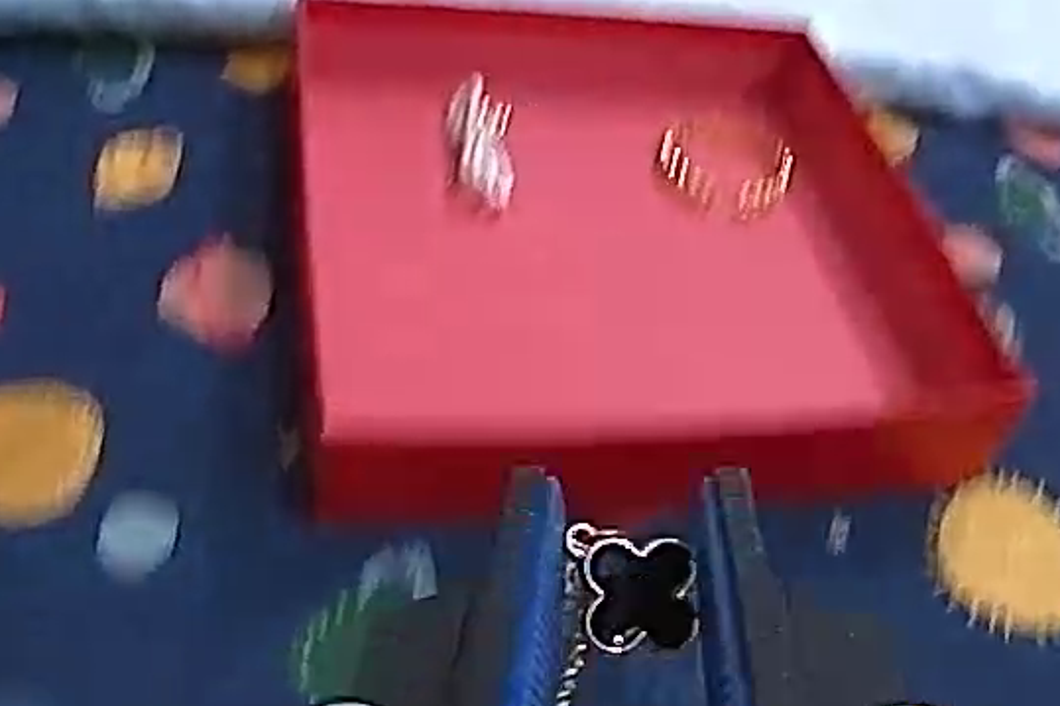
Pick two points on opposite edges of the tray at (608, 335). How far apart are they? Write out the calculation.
Real span ≈ 24.9 cm
Edges: (302, 258), (949, 263)
Span in the image = √((949 − 302)² + (263 − 258)²) = 647 px
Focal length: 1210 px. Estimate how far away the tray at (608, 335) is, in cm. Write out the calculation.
Distance from the camera = focal length × real span / span in the image = 1210 × 24.9 / 647 = 46.6 cm
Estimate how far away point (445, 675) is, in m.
0.079
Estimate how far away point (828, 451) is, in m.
0.385
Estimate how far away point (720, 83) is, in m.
0.576
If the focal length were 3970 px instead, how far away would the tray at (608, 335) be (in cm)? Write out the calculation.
Distance from the camera = focal length × real span / span in the image = 3970 × 24.9 / 647 = 152.8 cm
